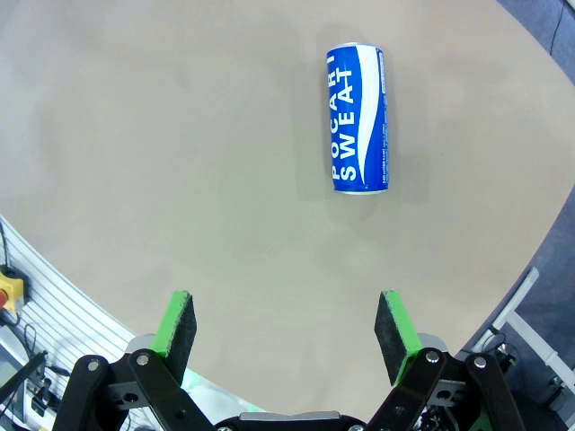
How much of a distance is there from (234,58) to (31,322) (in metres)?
0.720

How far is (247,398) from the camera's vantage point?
0.391m

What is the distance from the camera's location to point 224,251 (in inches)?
13.48

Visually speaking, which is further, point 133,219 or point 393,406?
point 133,219

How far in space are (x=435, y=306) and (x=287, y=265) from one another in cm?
18.3

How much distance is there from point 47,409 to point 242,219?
2.680 feet

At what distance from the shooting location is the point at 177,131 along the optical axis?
1.036 ft

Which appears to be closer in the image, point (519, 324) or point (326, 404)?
point (326, 404)

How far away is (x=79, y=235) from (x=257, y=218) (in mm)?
232

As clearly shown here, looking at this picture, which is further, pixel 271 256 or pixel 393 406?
pixel 271 256

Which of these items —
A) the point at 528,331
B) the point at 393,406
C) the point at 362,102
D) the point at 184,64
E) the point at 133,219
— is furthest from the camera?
the point at 528,331

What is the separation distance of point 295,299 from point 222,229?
0.363 feet

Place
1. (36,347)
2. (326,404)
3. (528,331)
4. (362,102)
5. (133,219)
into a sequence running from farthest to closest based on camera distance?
1. (528,331)
2. (36,347)
3. (326,404)
4. (133,219)
5. (362,102)

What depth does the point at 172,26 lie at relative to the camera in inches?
11.41

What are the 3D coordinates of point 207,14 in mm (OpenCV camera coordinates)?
(-85, -220, 286)

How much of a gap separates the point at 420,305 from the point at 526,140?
234mm

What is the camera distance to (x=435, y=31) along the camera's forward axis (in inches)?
10.93

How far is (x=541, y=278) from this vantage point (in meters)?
1.142

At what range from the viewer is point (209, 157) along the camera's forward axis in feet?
1.051

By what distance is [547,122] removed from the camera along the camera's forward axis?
0.947 feet

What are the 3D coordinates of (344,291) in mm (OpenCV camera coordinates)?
(62, 76, 347)

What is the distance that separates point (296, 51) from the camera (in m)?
0.293

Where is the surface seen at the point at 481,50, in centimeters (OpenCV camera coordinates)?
(21.4, -19.0, 27.8)
